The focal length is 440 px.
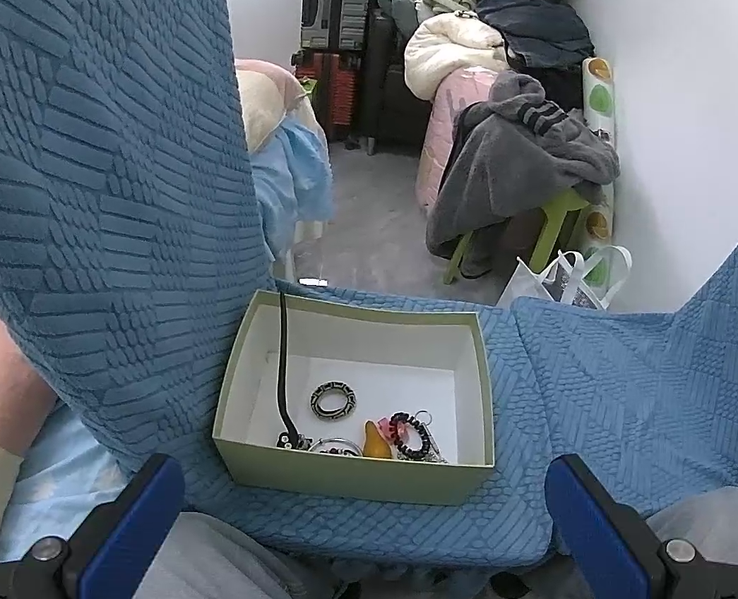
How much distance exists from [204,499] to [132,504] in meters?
0.299

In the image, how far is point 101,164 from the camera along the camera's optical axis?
21.0 centimetres

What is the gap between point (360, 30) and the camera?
148.1cm

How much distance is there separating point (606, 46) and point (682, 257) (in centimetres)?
76.3

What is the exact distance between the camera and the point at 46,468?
23.9cm

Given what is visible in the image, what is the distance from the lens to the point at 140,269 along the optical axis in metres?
0.265

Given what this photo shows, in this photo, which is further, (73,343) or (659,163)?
(659,163)

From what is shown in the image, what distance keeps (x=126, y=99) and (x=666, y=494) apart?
0.701m

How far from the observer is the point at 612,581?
2.54 inches

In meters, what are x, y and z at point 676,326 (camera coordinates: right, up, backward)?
(0.553, -0.037, -0.636)

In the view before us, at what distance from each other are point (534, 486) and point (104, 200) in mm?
480

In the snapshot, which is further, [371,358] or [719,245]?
[719,245]

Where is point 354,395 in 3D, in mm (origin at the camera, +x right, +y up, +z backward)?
(-16, -112, -498)

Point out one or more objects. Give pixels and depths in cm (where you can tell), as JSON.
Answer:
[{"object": "black-and-gold ring", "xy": [334, 398]}, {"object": "beaded bracelet", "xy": [413, 432]}, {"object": "black cord", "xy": [284, 362]}, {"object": "pale green box", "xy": [341, 476], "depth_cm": 36.2}, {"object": "tall backrest", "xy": [87, 150], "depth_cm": 19.5}, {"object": "blue-covered chair", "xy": [405, 524], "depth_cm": 39.3}]

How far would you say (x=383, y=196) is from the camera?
159.2cm

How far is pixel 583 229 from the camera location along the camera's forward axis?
1.080 meters

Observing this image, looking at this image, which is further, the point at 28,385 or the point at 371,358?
the point at 371,358

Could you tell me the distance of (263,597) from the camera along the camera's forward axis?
25.6 cm
